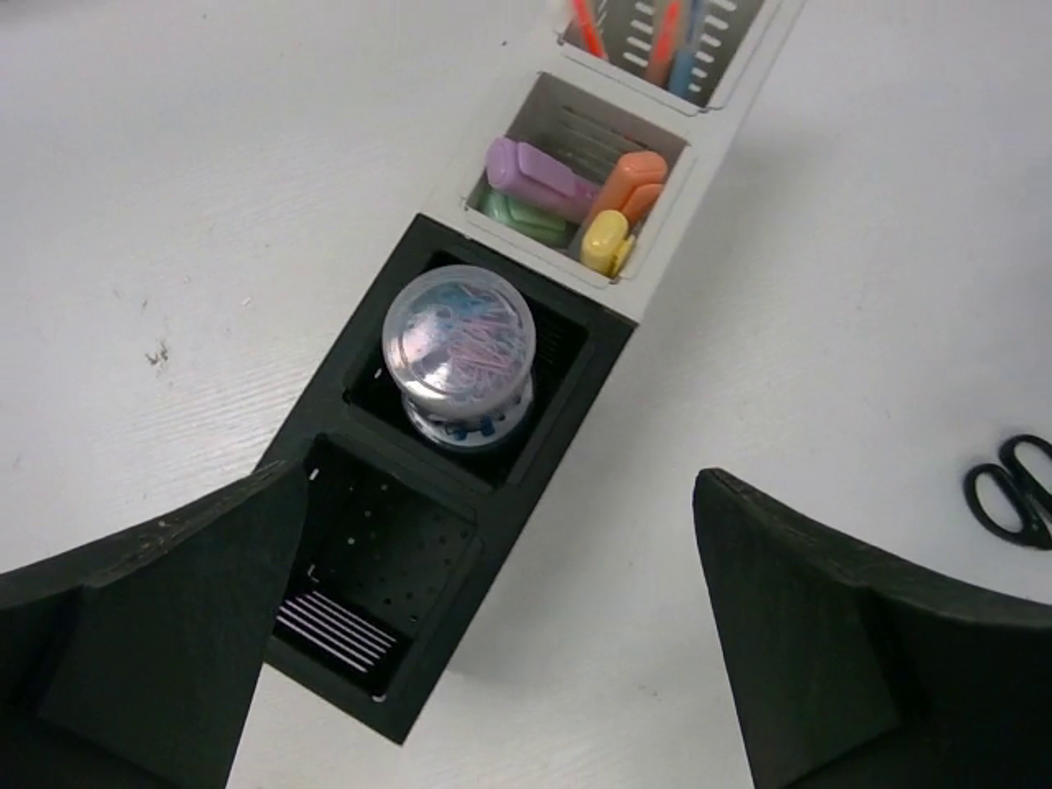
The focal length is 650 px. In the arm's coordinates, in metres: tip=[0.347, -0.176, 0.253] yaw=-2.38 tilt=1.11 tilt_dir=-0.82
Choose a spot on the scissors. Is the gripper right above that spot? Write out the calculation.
Scissors: at (1028, 497)
Where the gripper would land: (498, 507)
Gap right in the picture ≈ 0.312 m
Gap up in the picture ≈ 0.015 m
Picture right, in the arm's axes = (cos(yaw), sin(yaw)) = (cos(-2.38), sin(-2.38)) = (-0.724, -0.690)
Picture up, in the arm's axes = (-sin(yaw), cos(yaw)) = (0.690, -0.724)
Move = gap right * picture right + gap up * picture up = 0.312 * (-0.724, -0.690) + 0.015 * (0.690, -0.724) = (-0.216, -0.226) m
New position = tip + move = (0.347, -0.176) + (-0.216, -0.226) = (0.131, -0.402) m
Distance to move = sqrt((-0.216)^2 + (-0.226)^2) = 0.313 m
Lined up (within 0.02 m)? 0.313 >= 0.02, so no
